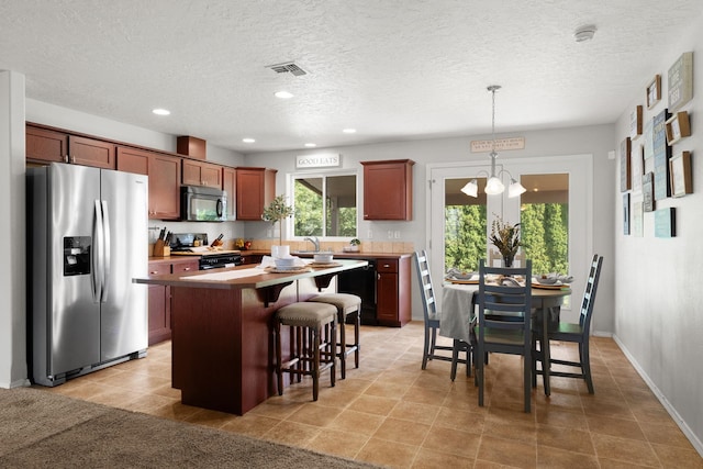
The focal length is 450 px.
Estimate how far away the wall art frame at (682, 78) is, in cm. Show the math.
Opposite edges: (680, 55), (680, 108)
True size ≈ 32.6 cm
Size in the image = 108 - 55 = 53 px
Distance from the camera = focal length × true size / size in the image = 450 × 32.6 / 53 = 276.8 cm
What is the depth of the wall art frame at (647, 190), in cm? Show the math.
Opposite edges: (647, 173), (649, 212)
True size ≈ 30.2 cm
Size in the image = √((649 - 647)² + (212 - 173)²) = 39 px
Distance from the camera = focal length × true size / size in the image = 450 × 30.2 / 39 = 348.5 cm
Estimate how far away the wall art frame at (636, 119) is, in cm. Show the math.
Opposite edges: (636, 105), (636, 137)
True size ≈ 28.8 cm
Size in the image = 137 - 105 = 32 px
Distance from the camera = focal length × true size / size in the image = 450 × 28.8 / 32 = 405.0 cm
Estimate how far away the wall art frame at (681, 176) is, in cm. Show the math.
Opposite edges: (681, 152), (682, 196)
True size ≈ 27.1 cm
Size in the image = √((682 - 681)² + (196 - 152)²) = 44 px
Distance from the camera = focal length × true size / size in the image = 450 × 27.1 / 44 = 277.2 cm
